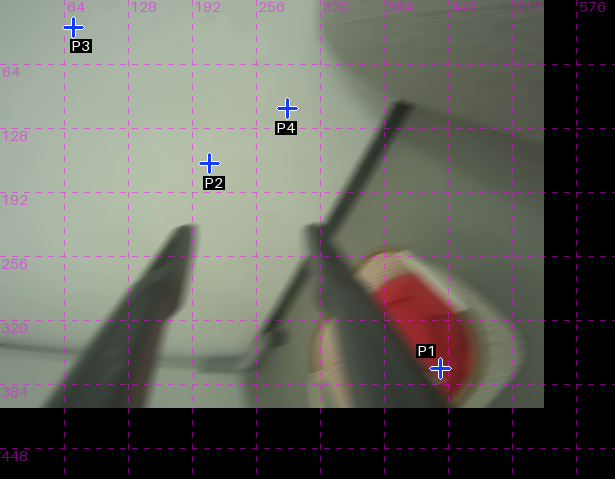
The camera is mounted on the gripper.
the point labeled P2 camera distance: 61.8 centimetres
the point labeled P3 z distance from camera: 45.1 centimetres
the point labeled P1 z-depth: 37.3 centimetres
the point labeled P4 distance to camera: 59.7 centimetres
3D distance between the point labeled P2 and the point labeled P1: 55.5 centimetres
